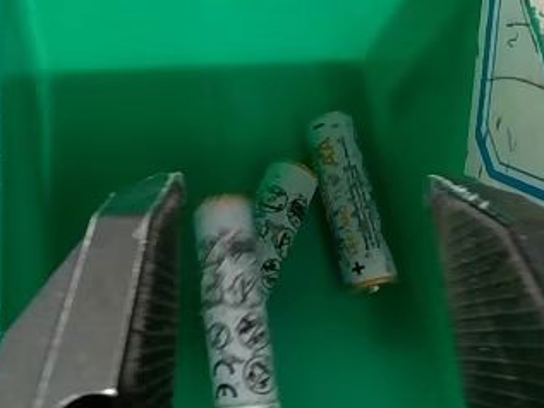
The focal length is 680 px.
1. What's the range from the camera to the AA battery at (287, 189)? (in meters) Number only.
0.192
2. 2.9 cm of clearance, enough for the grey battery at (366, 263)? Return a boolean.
true
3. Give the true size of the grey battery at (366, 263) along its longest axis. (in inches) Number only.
2.1
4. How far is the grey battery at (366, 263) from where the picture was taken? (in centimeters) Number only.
18.5
